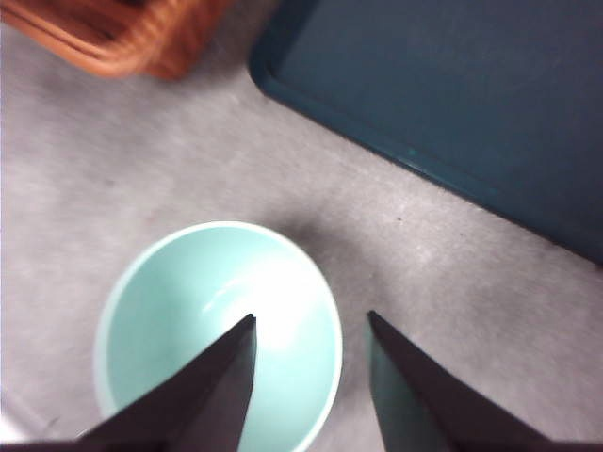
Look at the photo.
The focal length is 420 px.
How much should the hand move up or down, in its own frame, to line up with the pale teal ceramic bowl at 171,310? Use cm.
down: 5.9
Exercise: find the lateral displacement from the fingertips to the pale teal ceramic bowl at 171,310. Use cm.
left: 7.8
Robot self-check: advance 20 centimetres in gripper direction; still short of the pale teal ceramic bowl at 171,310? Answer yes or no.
No.
